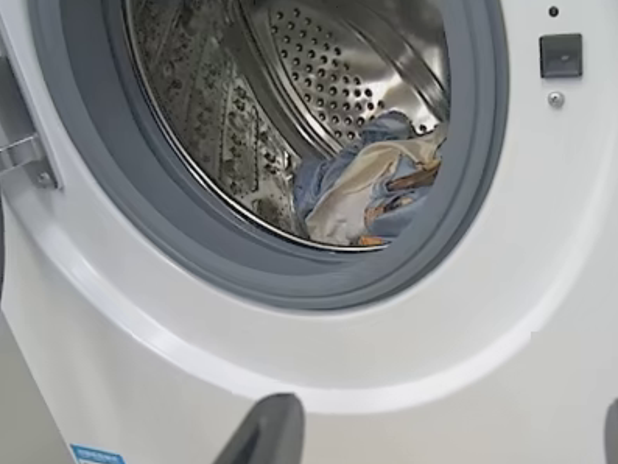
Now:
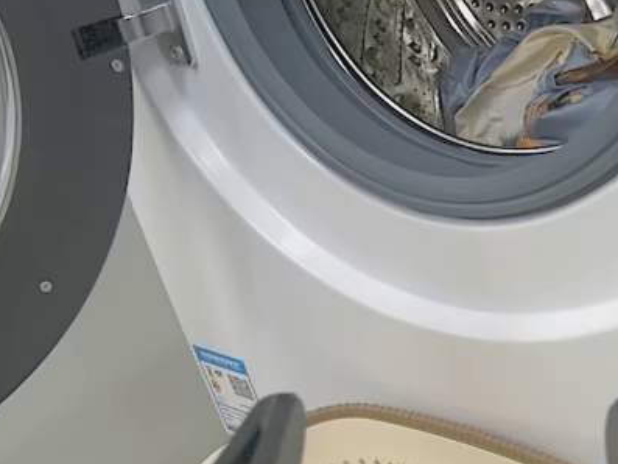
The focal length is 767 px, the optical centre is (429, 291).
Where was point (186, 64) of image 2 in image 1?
[52, 188]
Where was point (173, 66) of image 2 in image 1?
[41, 190]
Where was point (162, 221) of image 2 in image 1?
[35, 330]
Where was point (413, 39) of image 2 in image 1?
[267, 150]
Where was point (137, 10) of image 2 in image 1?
[5, 144]
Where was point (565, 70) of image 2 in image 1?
[395, 178]
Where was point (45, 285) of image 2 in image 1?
out of view
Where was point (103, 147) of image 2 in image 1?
out of view
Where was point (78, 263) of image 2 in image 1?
out of view
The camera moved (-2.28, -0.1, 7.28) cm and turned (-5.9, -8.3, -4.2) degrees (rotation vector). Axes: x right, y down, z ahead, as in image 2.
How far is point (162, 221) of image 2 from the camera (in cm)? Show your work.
Match in image 1: (35, 330)
Lens distortion: small
Corrected for the turn = (35, 330) rotated by (5.9, 8.3, 4.2) degrees = (167, 228)
Parallax in y = 228 - 221 = 7 px, too small to triangulate
Estimated depth ≈ 60.9 cm
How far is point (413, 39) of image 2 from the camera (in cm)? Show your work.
Match in image 1: (267, 150)
Lens distortion: small
Corrected for the turn = (267, 150) rotated by (5.9, 8.3, 4.2) degrees = (391, 62)
Parallax in y = 62 - 39 = 23 px
Pixels from centre = 62 - 291 = -229 px
Depth = (focal length * move down - pixels from centre * move ahead) / parallax = (767 * (-0.1) - (-229) * 7.28) / 23 = (-76.7 - (-1667.12)) / 23 = 1590.42 / 23 = 69.1 cm
